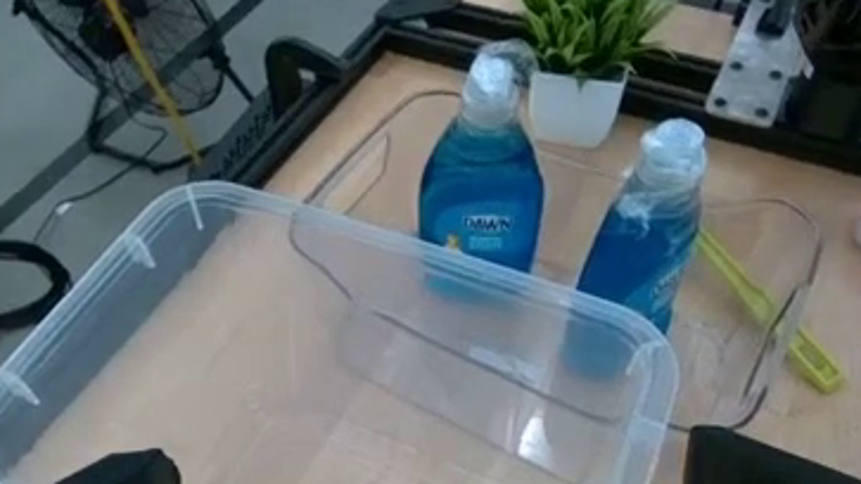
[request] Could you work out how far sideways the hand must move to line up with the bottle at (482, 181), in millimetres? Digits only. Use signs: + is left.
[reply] -61
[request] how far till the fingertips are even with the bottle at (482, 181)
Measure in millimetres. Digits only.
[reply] 344
